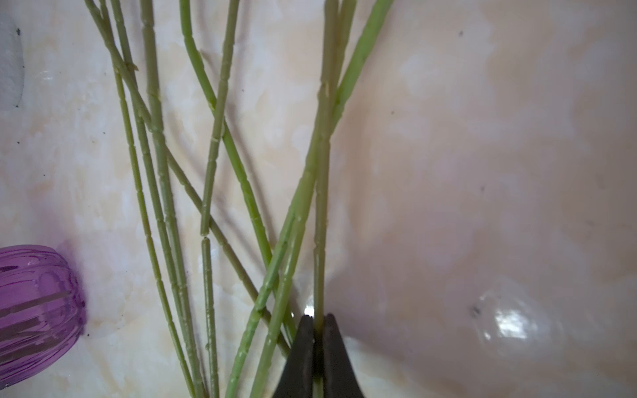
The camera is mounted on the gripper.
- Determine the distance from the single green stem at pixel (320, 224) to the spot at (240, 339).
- 8.4cm
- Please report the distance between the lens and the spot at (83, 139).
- 17.6cm
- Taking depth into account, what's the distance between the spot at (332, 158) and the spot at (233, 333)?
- 10.6cm
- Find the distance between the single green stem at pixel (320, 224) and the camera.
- 8.9cm
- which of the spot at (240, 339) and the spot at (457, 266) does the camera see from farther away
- the spot at (240, 339)
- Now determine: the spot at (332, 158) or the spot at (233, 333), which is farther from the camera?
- the spot at (233, 333)
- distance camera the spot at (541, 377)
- 7.2cm
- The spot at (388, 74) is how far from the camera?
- 8.1cm
